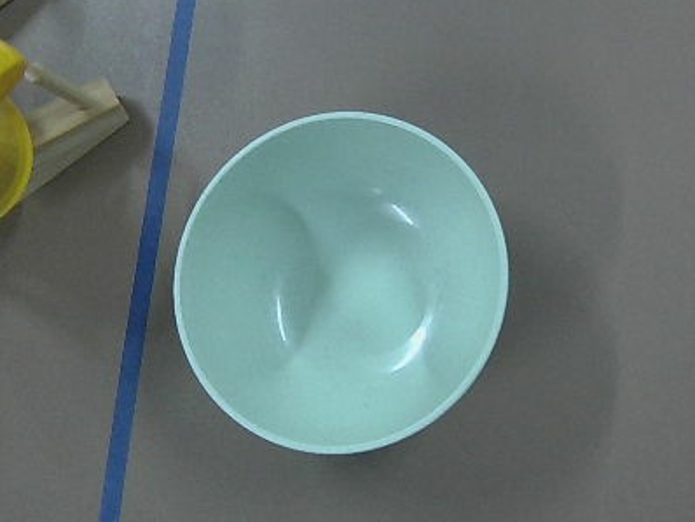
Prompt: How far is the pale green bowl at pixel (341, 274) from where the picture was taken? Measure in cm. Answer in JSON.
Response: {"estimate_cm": 37.0}

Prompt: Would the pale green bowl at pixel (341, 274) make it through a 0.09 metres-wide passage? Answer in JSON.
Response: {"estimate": false}

